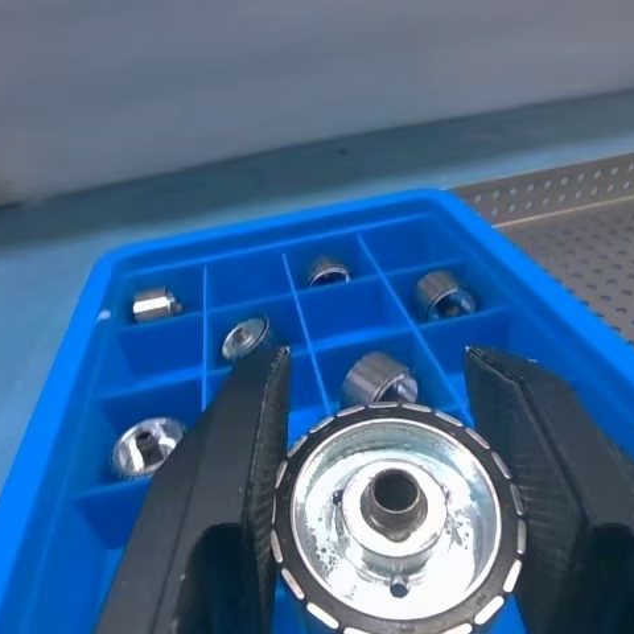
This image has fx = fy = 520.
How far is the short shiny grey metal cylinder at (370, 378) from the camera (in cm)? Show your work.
True size ≈ 3.2 cm
Opposite edges: (343, 380), (413, 375)
Size in the image = √((413 − 343)² + (380 − 375)²) = 70 px
Distance = focal length × true size / size in the image = 520 × 3.2 / 70 = 23.8 cm
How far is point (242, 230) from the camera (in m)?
0.339
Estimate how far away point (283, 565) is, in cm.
7.1
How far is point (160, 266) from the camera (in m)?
0.337
